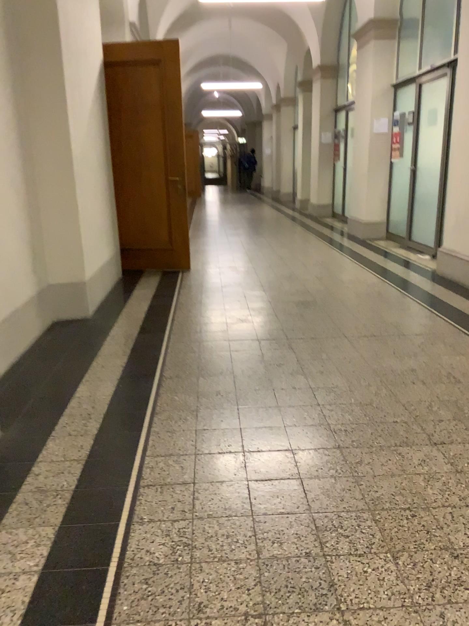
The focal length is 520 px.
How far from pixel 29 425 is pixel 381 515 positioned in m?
1.55

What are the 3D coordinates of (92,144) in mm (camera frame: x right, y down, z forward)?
(-1251, -1437, 4605)

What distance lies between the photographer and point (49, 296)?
3.79m

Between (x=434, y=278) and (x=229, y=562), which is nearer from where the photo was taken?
(x=229, y=562)

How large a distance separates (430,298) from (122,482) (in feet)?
10.3

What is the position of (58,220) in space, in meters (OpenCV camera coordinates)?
(-1.29, -0.63, 3.82)

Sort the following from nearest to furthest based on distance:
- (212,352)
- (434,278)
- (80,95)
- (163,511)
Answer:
(163,511)
(212,352)
(80,95)
(434,278)

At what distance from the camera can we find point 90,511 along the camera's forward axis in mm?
1756

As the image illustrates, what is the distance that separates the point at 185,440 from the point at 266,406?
48 centimetres

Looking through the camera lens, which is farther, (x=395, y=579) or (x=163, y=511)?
(x=163, y=511)

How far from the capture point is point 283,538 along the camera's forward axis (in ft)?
5.31

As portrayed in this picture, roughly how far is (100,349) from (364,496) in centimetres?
200

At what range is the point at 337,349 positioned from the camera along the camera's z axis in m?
3.19

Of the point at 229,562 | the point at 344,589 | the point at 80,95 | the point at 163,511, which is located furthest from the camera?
the point at 80,95

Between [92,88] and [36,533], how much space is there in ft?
13.0

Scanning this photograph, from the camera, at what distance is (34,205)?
3.67 meters

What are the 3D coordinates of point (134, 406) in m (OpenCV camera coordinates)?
(-0.48, 0.49, 2.53)

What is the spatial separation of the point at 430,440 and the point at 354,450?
34 cm

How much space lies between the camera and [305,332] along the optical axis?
3.50 meters

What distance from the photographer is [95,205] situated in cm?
464

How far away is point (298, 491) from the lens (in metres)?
1.84

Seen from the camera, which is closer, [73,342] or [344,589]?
[344,589]

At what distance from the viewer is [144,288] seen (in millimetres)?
4812
